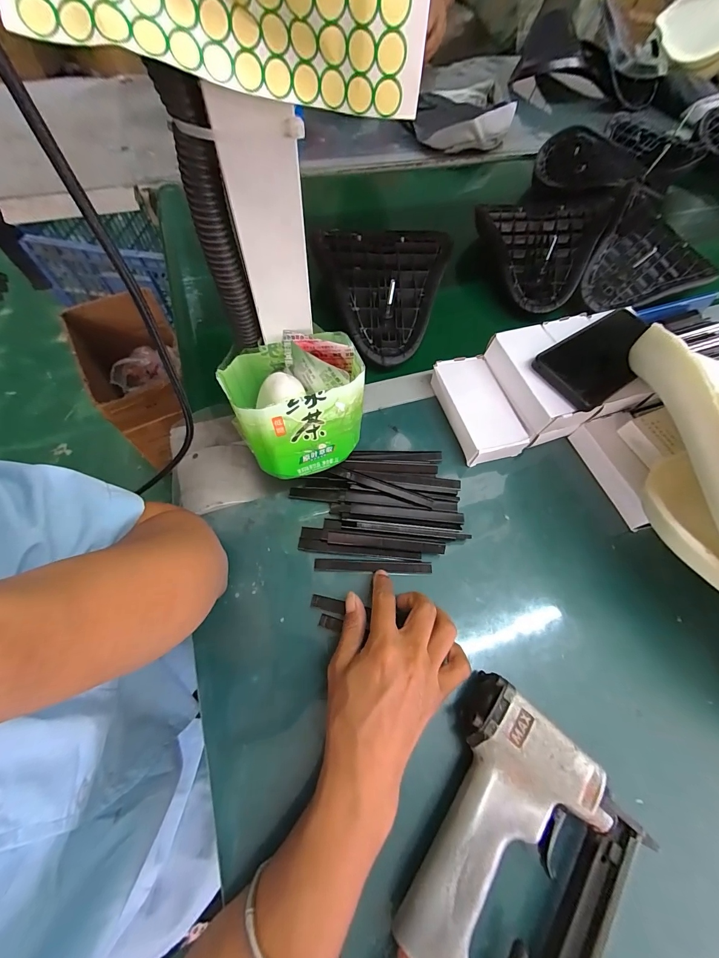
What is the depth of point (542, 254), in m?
0.502
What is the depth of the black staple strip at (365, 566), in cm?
32.1
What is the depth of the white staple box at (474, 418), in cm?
38.9
